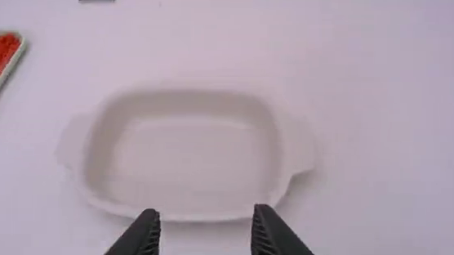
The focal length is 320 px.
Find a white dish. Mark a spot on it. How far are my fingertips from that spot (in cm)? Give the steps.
Where the fingertips would meet: at (207, 224), depth ≈ 9.5 cm
White dish: at (196, 152), depth ≈ 33.5 cm
Ahead = object depth − fingertip depth = 33.5 − 9.5 = 24.0 cm
Right of the fingertips ≈ -1.0 cm
Down from the fingertips ≈ 1.3 cm
Distance = √(ahead² + right² + down²) = √(24.0² + (-1.0)² + 1.3²) = 24.1 cm
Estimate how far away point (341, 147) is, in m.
0.330
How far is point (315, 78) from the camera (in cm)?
39.5
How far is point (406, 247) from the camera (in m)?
0.266
